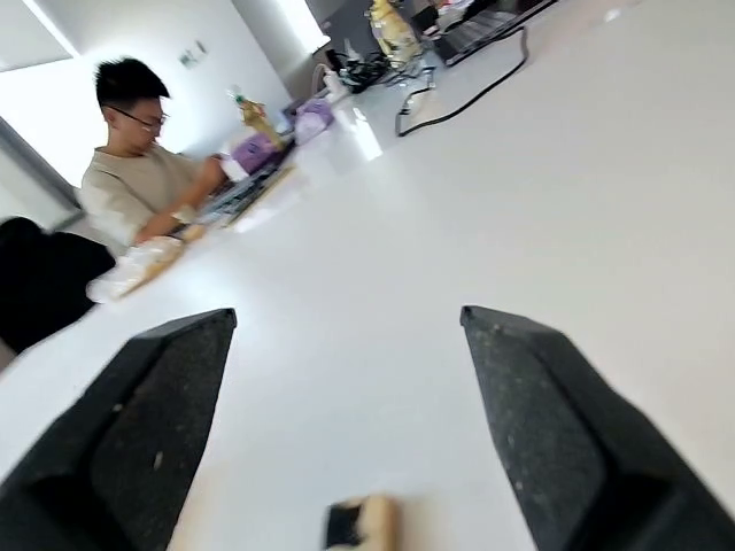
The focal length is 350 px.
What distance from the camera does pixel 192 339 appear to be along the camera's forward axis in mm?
78

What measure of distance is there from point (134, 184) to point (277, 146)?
47.8 cm

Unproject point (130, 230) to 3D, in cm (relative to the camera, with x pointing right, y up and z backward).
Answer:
(-64.2, 18.4, -98.4)

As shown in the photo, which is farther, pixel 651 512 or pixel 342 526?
pixel 342 526

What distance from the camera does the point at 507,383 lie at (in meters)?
0.076

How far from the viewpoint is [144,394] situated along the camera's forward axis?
0.201ft

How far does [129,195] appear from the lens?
100.6 centimetres

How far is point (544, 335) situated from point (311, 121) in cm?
96.7

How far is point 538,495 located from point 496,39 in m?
0.682

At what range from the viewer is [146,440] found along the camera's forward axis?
62 millimetres

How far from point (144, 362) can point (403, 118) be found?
566 mm

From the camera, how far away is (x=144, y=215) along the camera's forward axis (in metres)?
1.001

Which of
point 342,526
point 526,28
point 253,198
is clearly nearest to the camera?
point 342,526

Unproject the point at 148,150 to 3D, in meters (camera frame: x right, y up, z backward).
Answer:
(-0.646, 0.445, -1.074)

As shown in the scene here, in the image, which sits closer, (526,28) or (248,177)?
(526,28)

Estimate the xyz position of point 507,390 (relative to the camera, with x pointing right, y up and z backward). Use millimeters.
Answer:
(32, -21, -76)

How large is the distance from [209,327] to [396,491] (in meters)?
0.089

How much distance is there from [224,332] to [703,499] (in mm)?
98

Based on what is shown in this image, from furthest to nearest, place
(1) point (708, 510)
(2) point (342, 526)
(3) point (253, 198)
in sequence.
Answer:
(3) point (253, 198)
(2) point (342, 526)
(1) point (708, 510)

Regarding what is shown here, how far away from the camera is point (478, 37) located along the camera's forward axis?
58.0 centimetres

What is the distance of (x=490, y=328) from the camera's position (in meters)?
0.082

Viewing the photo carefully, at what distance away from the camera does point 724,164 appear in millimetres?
149
